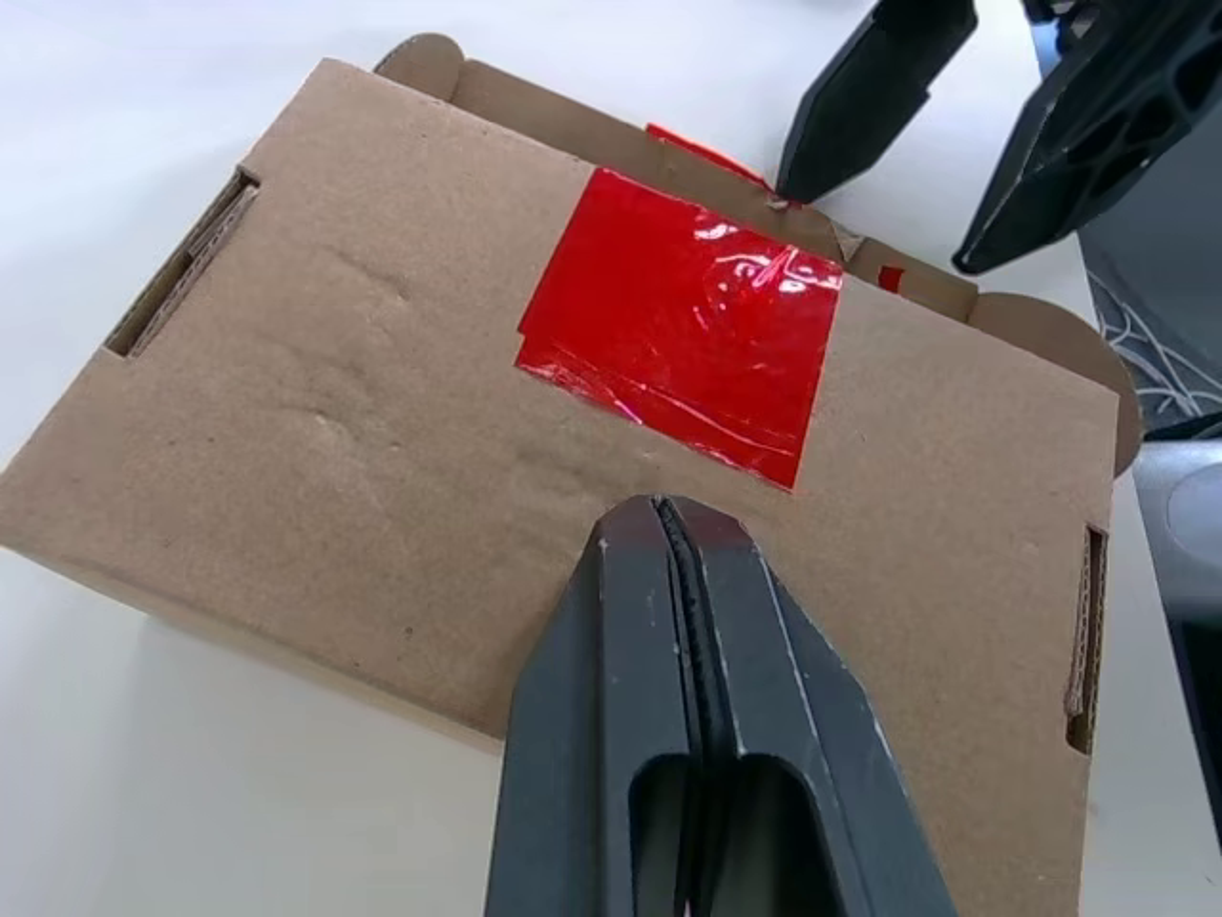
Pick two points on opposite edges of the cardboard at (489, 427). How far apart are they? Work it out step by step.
Physical span ≈ 14.4 cm
Endpoints: (141, 298), (1093, 652)
Span in pixels = √((1093 - 141)² + (652 - 298)²) = 1016 px
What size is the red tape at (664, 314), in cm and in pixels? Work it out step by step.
Physical span ≈ 4.5 cm
Endpoints: (548, 266), (818, 378)
Span in pixels = √((818 - 548)² + (378 - 266)²) = 292 px
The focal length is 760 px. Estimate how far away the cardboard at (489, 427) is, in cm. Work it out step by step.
Distance = focal length × physical span / span in pixels = 760 × 14.4 / 1016 = 10.8 cm
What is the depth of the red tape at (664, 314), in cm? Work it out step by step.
Distance = focal length × physical span / span in pixels = 760 × 4.5 / 292 = 11.7 cm
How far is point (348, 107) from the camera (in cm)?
12.4
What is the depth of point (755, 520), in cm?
10.7
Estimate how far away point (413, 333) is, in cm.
10.9
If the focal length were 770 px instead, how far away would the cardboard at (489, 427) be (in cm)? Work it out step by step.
Distance = focal length × physical span / span in pixels = 770 × 14.4 / 1016 = 10.9 cm
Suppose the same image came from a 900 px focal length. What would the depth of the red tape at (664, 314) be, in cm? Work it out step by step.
Distance = focal length × physical span / span in pixels = 900 × 4.5 / 292 = 13.9 cm
